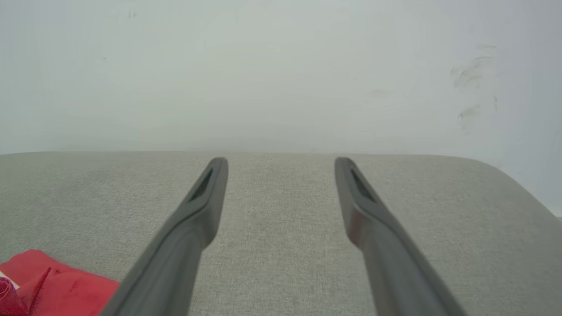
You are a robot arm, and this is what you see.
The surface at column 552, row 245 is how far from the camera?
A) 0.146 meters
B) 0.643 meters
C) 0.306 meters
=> C
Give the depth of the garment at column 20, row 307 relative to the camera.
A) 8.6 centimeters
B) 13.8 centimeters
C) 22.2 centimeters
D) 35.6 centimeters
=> C
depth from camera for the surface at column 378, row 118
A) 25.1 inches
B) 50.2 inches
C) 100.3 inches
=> A
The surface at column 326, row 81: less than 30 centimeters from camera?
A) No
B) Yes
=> A
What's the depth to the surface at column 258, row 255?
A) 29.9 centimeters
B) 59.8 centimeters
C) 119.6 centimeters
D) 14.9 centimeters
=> A
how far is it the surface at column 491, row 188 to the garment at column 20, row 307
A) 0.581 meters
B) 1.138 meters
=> A
